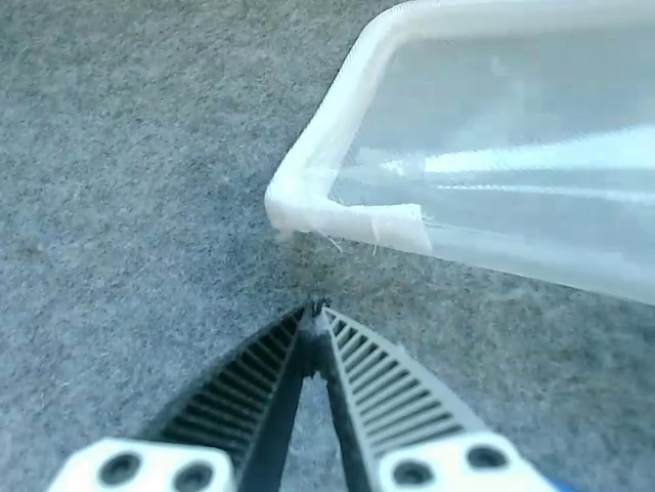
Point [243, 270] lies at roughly 20.1 centimeters from the camera.
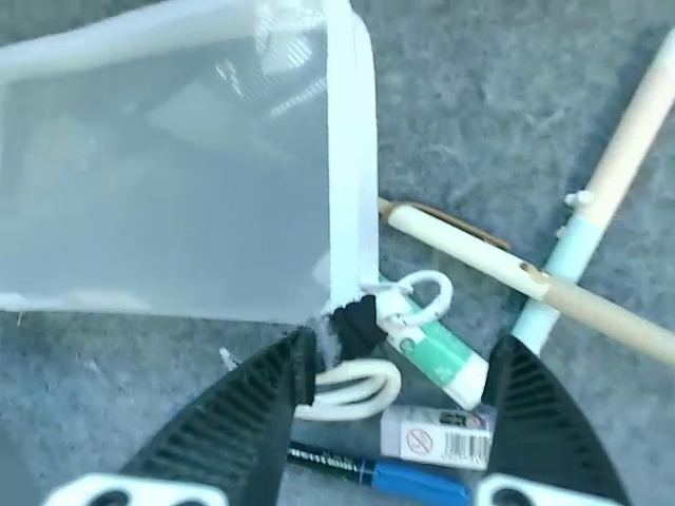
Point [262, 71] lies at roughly 19.8 centimeters from the camera.
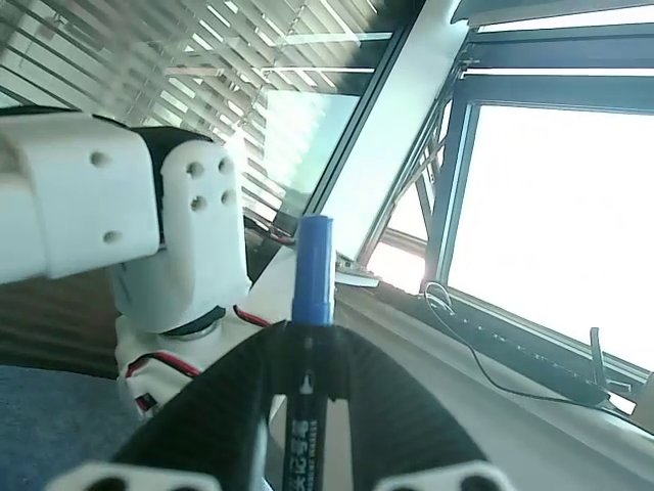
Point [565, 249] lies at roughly 68.4 centimeters from the camera.
